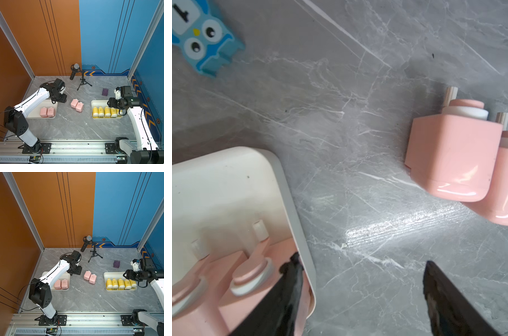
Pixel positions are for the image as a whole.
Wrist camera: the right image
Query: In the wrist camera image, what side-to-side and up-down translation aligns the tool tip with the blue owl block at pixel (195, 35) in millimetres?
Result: left: 155; up: 109
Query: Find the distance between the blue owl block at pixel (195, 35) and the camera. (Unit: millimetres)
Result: 171
